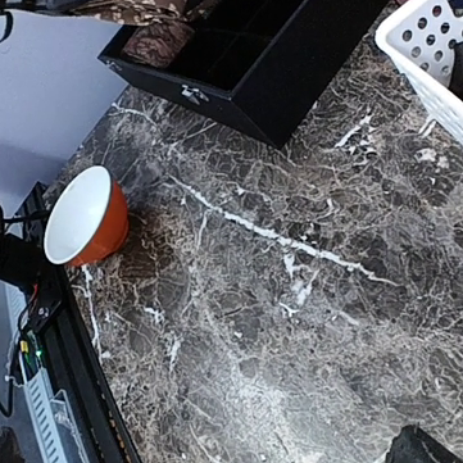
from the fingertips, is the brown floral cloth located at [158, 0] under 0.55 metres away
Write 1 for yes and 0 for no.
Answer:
1
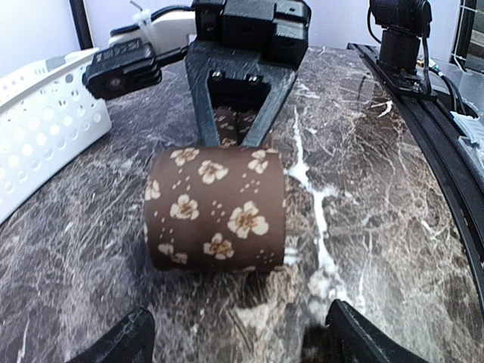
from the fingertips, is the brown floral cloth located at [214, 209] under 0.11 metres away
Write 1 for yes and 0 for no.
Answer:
1
